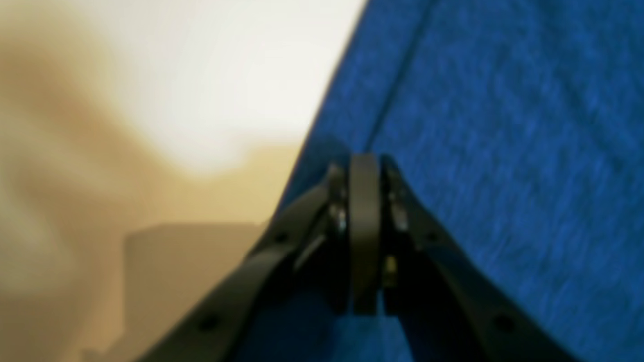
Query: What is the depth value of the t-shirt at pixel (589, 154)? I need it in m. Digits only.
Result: 0.125
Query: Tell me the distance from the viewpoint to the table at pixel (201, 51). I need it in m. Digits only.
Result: 0.128
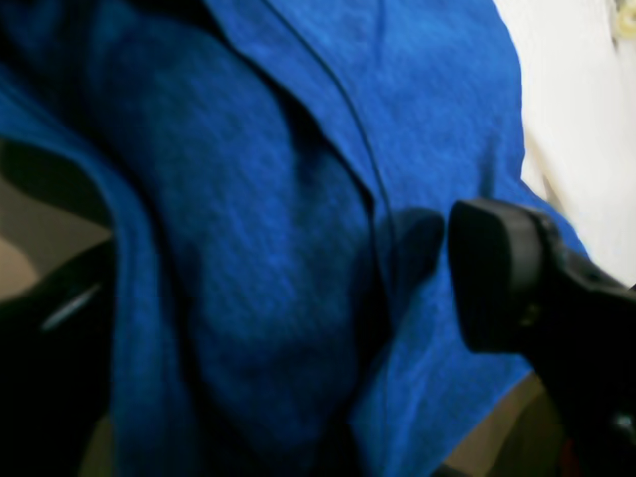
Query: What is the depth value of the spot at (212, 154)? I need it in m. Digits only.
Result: 0.078
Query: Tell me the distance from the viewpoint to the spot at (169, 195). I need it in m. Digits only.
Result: 0.074
